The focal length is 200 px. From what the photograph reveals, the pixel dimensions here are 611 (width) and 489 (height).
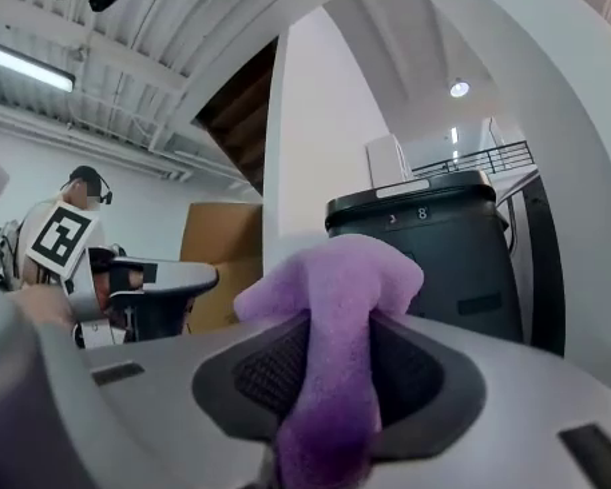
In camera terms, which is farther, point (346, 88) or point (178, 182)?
point (178, 182)

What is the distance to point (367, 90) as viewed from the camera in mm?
2046

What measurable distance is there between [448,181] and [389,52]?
468.5cm

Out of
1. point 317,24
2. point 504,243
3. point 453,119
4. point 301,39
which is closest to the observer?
point 504,243

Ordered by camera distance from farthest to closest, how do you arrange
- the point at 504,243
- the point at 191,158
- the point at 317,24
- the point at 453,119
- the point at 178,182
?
the point at 453,119, the point at 178,182, the point at 191,158, the point at 317,24, the point at 504,243

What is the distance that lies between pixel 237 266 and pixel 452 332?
2.703 feet

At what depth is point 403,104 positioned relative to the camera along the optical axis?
375.6 cm

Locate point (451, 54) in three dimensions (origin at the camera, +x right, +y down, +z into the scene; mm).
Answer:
(2853, -3825, 2299)

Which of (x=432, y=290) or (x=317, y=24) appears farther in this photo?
(x=317, y=24)

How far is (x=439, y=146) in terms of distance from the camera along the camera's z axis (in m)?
4.085

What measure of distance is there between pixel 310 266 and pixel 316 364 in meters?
0.053

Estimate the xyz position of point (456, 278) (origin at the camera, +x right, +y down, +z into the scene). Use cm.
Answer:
(34.9, 9.3, 39.8)

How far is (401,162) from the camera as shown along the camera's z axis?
4.663ft

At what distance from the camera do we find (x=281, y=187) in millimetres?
729

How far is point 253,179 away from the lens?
2.332 meters

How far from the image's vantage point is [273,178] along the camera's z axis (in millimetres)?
751

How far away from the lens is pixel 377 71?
3.240 meters

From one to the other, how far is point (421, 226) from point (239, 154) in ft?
7.489

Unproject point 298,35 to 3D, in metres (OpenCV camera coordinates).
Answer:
(-0.107, -1.365, 0.924)

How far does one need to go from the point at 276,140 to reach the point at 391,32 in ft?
14.327

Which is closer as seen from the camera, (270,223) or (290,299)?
(290,299)

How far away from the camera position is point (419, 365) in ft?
0.221

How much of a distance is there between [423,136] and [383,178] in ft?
14.261
